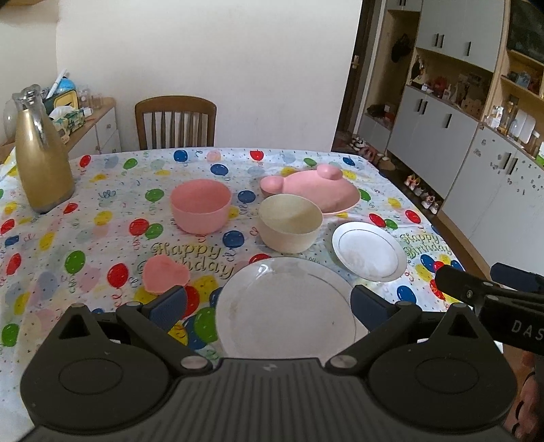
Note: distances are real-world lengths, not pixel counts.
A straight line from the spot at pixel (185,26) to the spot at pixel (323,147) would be 1119 millimeters long.
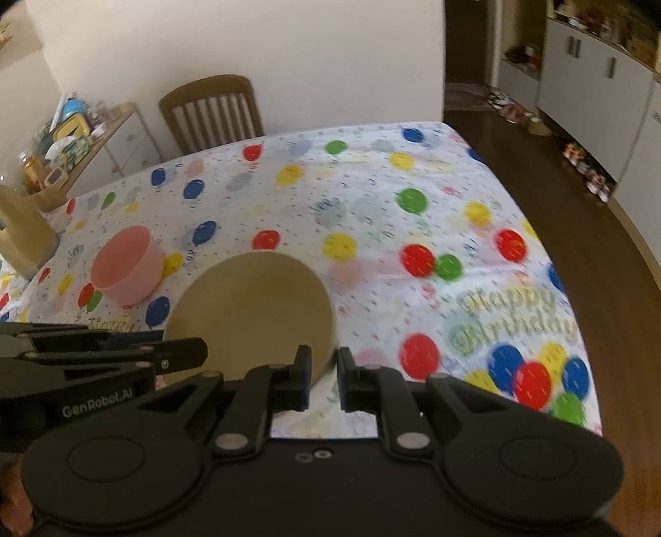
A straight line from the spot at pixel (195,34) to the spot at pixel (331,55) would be 541 millimeters long.
